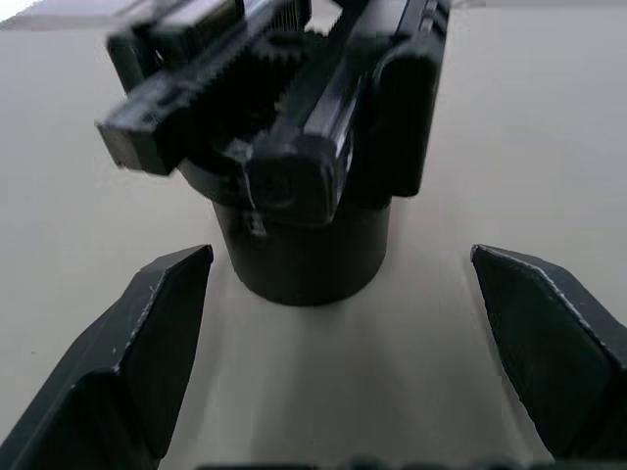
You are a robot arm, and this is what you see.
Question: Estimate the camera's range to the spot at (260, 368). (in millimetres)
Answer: ~96 millimetres.

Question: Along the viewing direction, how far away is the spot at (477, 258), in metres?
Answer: ~0.104 metres.

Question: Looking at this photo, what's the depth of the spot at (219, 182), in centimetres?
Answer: ~6.9 centimetres.

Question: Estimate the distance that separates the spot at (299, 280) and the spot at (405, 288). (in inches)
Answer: ~1.2 inches.

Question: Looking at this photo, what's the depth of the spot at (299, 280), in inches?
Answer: ~4.0 inches.

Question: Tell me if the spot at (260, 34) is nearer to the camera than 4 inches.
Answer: Yes.

